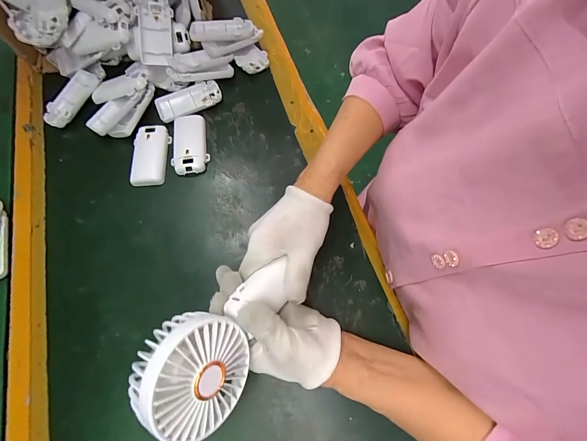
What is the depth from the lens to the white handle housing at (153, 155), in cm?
43.2
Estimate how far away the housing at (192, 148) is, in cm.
44.1
